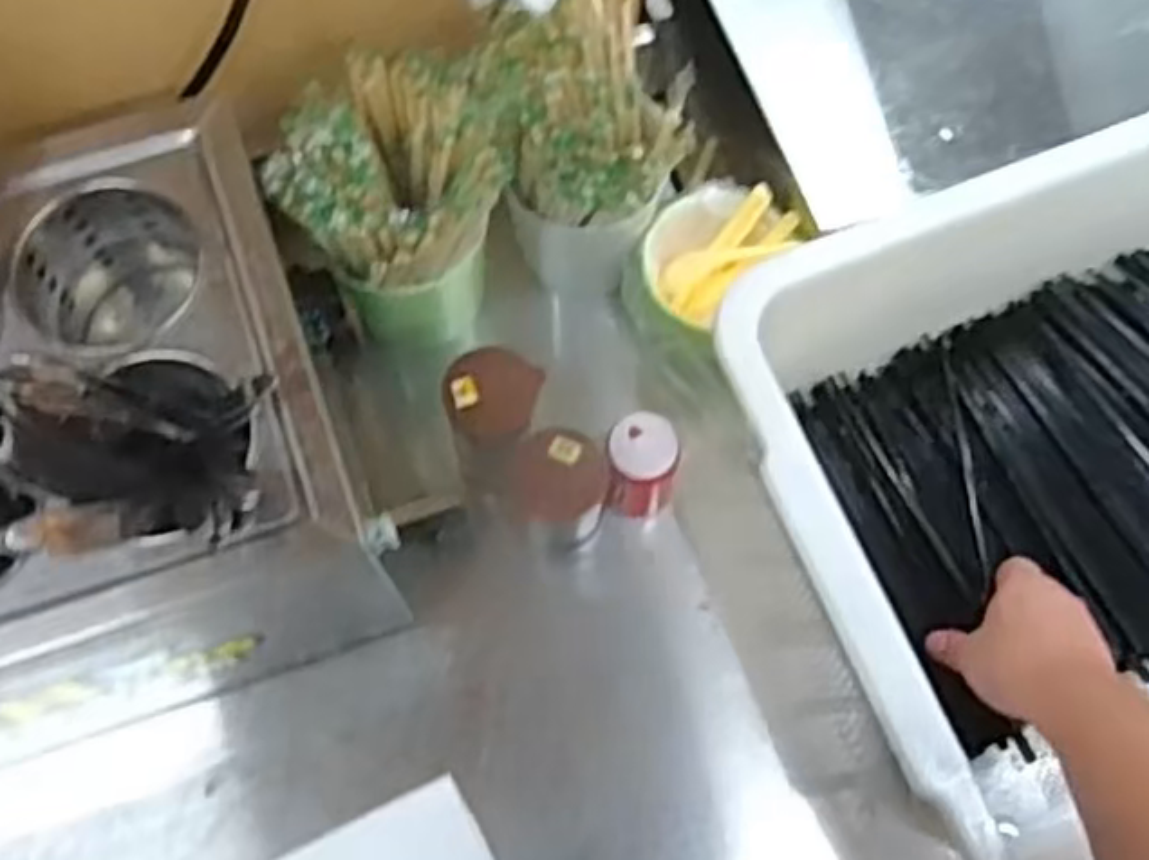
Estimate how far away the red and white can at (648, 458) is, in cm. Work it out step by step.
Endpoints: (643, 410), (644, 519)
Actual span: about 7.2 cm
Apparent span = sqrt((644 - 643)^2 + (519 - 410)^2) = 109 px
Focal length: about 1180 px
Distance from the camera = focal length * actual span / apparent span = 1180 * 7.2 / 109 = 77.9 cm
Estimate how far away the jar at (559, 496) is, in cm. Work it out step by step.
Endpoints: (562, 427), (562, 550)
Actual span: about 8.0 cm
Apparent span = 550 - 427 = 123 px
Distance from the camera = focal length * actual span / apparent span = 1180 * 8.0 / 123 = 76.7 cm
